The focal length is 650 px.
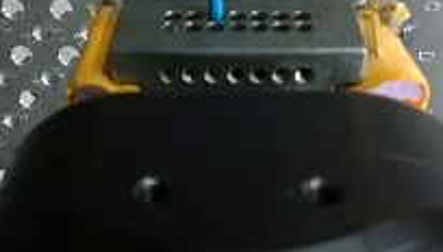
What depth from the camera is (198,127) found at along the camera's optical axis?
0.09m

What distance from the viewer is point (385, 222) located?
0.07 meters

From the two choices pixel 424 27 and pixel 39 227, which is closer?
pixel 39 227

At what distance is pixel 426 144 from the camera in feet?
0.28

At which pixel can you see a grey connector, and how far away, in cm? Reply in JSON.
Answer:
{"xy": [240, 42], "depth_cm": 12.2}

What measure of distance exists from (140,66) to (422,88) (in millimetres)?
54

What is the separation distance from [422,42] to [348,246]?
0.647 ft

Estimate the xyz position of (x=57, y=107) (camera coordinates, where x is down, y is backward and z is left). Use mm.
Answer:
(-8, -281, 71)

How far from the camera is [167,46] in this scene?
122 millimetres

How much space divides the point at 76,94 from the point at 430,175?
70mm

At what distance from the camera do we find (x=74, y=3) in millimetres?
258

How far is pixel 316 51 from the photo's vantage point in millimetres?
120

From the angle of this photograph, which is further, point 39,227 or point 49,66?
point 49,66

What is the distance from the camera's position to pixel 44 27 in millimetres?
265

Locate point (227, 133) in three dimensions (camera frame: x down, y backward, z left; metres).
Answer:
(0.001, -0.086, -0.001)

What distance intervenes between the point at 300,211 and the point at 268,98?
2.2cm

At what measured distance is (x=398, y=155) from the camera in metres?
0.08

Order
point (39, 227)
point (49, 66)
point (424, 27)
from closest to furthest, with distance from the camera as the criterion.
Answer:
1. point (39, 227)
2. point (424, 27)
3. point (49, 66)
